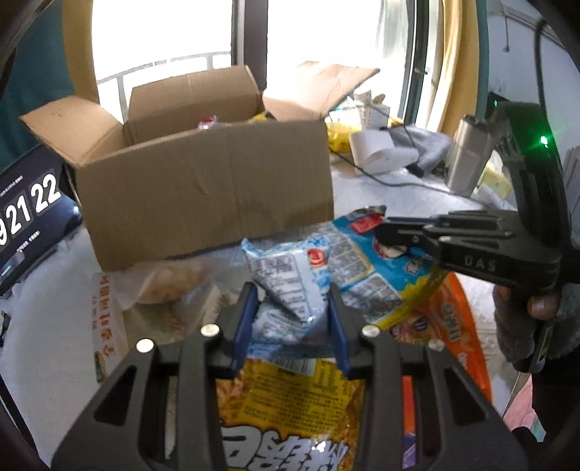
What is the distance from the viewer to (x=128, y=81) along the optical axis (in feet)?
3.387

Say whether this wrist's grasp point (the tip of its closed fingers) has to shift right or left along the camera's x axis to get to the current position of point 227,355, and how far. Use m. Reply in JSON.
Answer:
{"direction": "left", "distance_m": 0.021}

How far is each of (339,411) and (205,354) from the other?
96 mm

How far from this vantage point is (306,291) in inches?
4.09

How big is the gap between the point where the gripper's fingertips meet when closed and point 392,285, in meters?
0.077

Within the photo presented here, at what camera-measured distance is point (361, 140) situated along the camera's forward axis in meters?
0.338

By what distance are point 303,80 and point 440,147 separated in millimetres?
347

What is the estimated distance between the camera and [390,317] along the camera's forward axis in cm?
13.9

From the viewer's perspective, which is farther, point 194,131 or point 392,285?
point 194,131

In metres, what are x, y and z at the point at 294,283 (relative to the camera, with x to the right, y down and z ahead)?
(0.003, 0.024, 0.107)

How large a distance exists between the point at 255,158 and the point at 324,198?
87 millimetres

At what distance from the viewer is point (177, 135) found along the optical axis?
0.163 m

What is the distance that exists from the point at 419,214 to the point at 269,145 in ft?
0.823

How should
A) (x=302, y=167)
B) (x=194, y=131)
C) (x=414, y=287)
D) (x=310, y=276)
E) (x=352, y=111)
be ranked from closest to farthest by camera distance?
1. (x=310, y=276)
2. (x=414, y=287)
3. (x=194, y=131)
4. (x=302, y=167)
5. (x=352, y=111)

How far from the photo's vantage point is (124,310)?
0.474 ft

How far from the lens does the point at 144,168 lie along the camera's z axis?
15.6cm

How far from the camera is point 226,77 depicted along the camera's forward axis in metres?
0.358

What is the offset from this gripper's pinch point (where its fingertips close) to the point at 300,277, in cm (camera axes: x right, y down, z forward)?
(0.6, -1.3, -2.1)

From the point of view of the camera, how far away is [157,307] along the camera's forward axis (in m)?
0.159

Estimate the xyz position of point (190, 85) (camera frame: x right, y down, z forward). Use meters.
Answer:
(-0.191, -0.292, 0.333)

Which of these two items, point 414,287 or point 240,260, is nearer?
point 414,287

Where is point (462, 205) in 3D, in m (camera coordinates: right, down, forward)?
(0.330, -0.054, 0.324)

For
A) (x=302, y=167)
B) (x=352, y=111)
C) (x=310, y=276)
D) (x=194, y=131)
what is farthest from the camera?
(x=352, y=111)

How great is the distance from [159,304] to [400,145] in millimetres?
497

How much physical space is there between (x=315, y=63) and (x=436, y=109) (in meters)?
0.720

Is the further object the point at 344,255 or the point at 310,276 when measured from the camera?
the point at 344,255

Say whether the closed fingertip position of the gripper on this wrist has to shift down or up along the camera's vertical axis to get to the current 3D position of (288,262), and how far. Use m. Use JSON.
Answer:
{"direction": "up", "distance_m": 0.020}
